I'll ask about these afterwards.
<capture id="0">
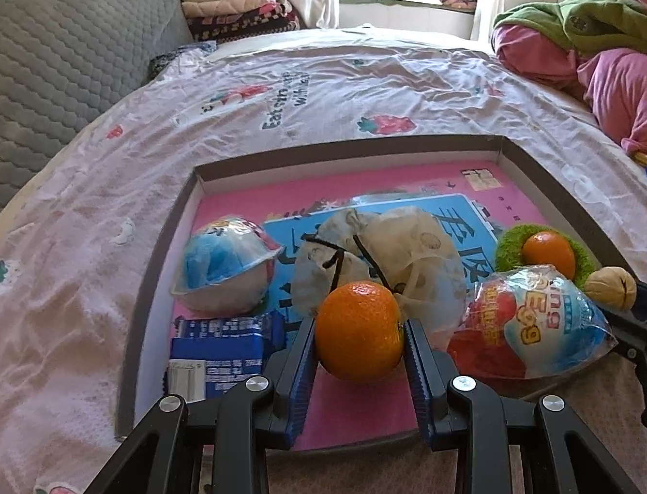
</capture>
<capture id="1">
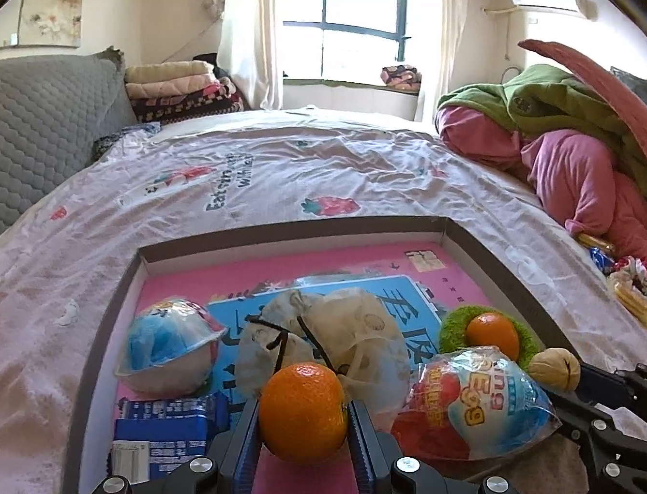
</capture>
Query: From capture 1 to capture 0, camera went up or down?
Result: Down.
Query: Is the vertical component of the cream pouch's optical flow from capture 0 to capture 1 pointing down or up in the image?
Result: Down.
